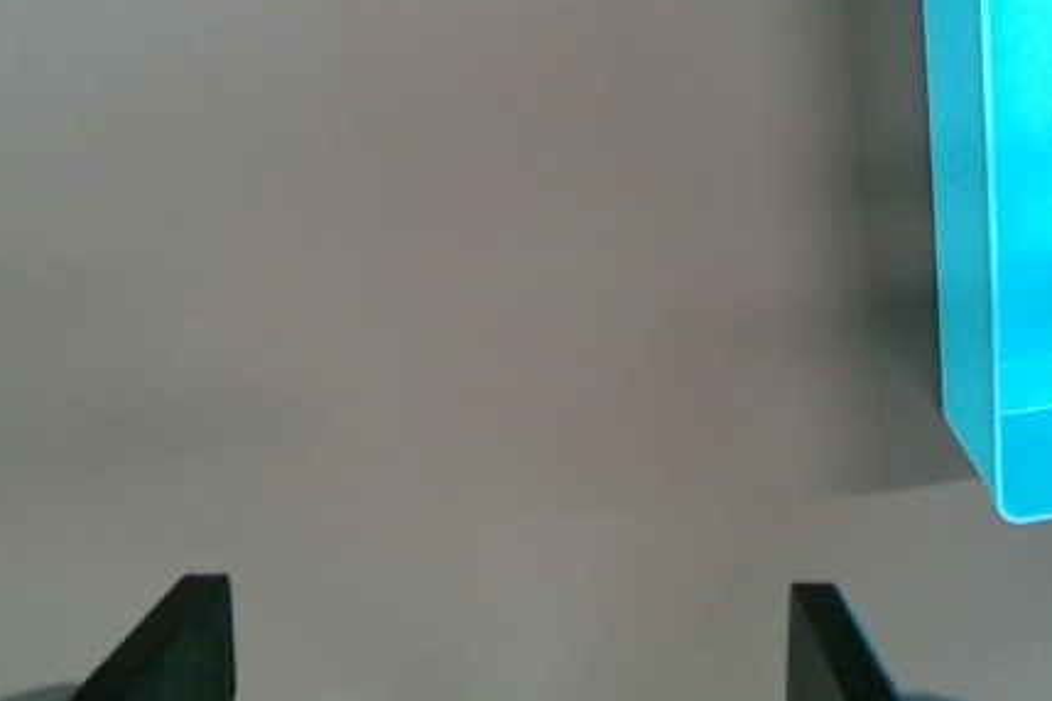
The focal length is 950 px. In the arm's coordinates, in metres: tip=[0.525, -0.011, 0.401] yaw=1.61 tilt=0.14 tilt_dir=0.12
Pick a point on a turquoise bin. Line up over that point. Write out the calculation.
Turquoise bin: pixel (967, 278)
Spot straight below the gripper: (548, 179)
Gap right in the picture ≈ 0.236 m
Gap up in the picture ≈ -0.051 m
Picture right, in the arm's axes = (cos(yaw), sin(yaw)) = (cos(1.61), sin(1.61)) = (-0.039, 0.999)
Picture up, in the arm's axes = (-sin(yaw), cos(yaw)) = (-0.999, -0.039)
Move = gap right × picture right + gap up × picture up = 0.236 × (-0.039, 0.999) + (-0.051) × (-0.999, -0.039) = (0.042, 0.238) m
Goal = tip + move = (0.525, -0.011) + (0.042, 0.238) = (0.567, 0.227) m
Length of the move = √(0.042² + 0.238²) = 0.242 m
Lined up already (within 0.02 m)? 0.242 ≥ 0.02, so no
